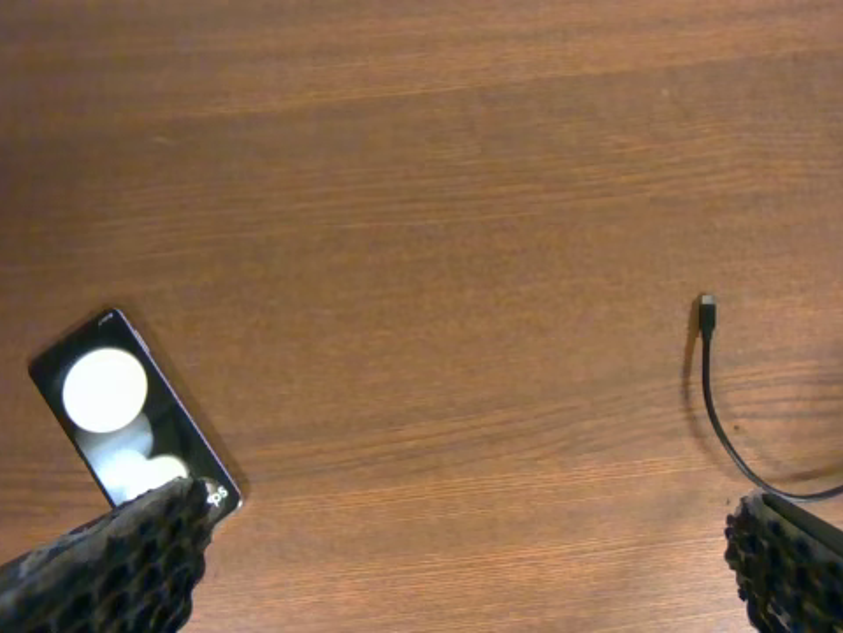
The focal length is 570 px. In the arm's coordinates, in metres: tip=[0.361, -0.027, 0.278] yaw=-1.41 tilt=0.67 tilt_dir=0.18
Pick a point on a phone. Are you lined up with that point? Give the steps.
Phone: at (116, 405)
Where the gripper would land, going straight down: (485, 461)
Offset right in the picture ≈ -0.248 m
Offset up in the picture ≈ 0.034 m
Picture right, in the arm's axes = (cos(yaw), sin(yaw)) = (cos(-1.41), sin(-1.41)) = (0.160, -0.987)
Picture up, in the arm's axes = (-sin(yaw), cos(yaw)) = (0.987, 0.160)
Move = offset right × picture right + offset up × picture up = -0.248 × (0.160, -0.987) + 0.034 × (0.987, 0.160) = (-0.006, 0.250) m
Target = tip + move = (0.361, -0.027) + (-0.006, 0.250) = (0.355, 0.223) m
Distance to move = √((-0.006)² + 0.250²) = 0.250 m
Lined up (within 0.02 m)? 0.250 ≥ 0.02, so no
